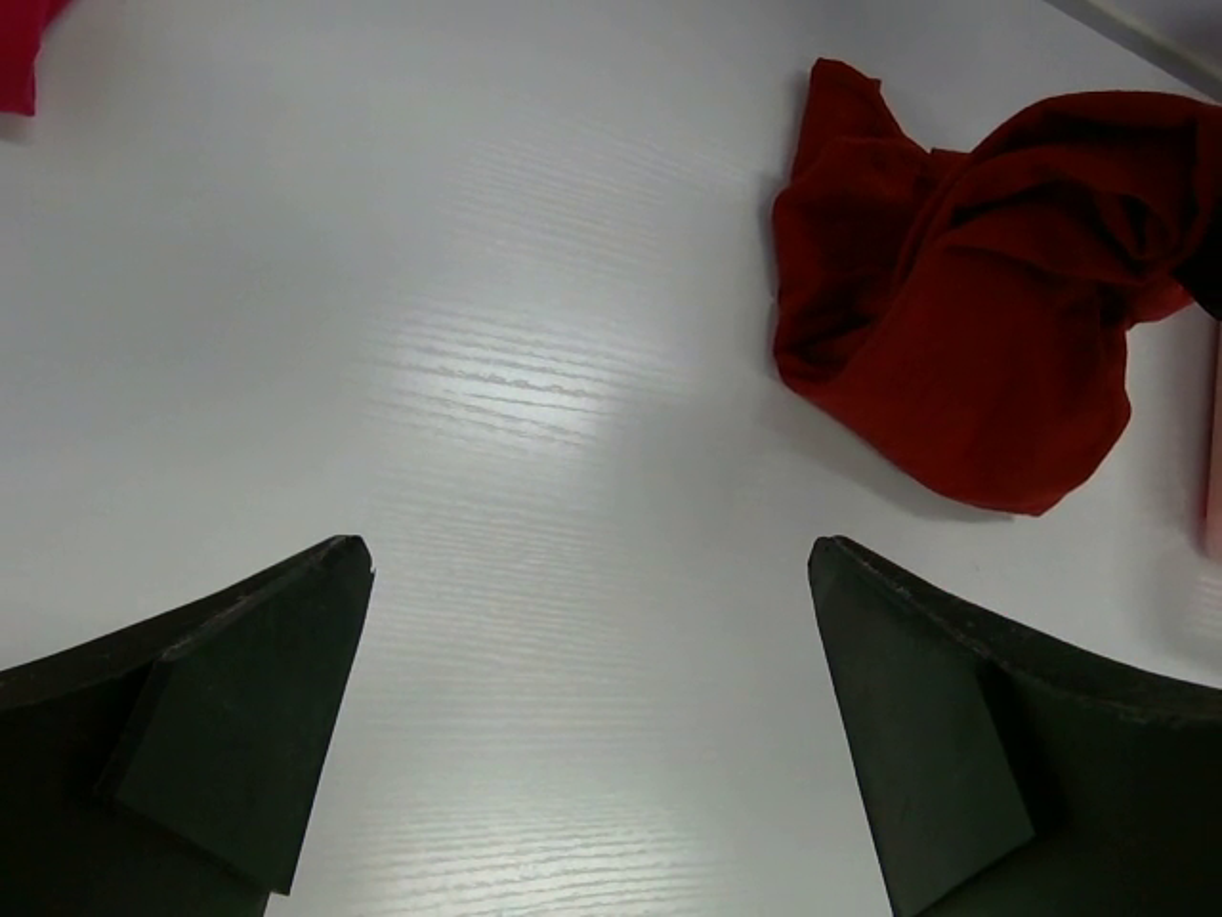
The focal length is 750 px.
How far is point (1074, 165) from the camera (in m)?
0.26
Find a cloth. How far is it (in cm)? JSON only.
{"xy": [965, 291], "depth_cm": 30.8}
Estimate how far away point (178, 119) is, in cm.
25.5
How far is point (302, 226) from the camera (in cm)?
26.9
